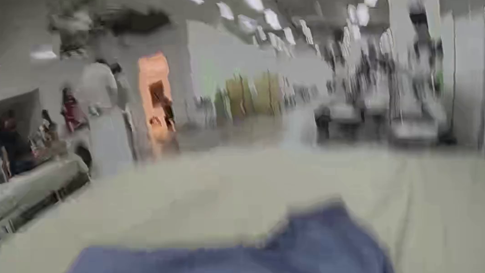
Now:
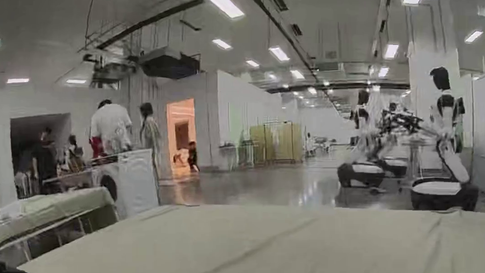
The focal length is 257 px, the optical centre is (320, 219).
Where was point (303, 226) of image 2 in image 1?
[264, 167]
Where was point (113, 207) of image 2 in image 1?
[87, 174]
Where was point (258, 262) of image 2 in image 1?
[214, 204]
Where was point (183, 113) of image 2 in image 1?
[156, 71]
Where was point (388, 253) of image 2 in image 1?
[345, 187]
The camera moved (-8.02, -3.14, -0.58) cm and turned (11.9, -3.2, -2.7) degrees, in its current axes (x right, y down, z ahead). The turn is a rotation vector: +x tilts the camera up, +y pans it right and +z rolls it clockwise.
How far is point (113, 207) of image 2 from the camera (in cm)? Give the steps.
Same point in image 1: (87, 174)
Lens distortion: too large to triangulate
Estimated depth ≈ 174.9 cm
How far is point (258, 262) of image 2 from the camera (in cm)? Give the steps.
Same point in image 1: (214, 204)
Lens distortion: too large to triangulate
Estimated depth ≈ 64.7 cm
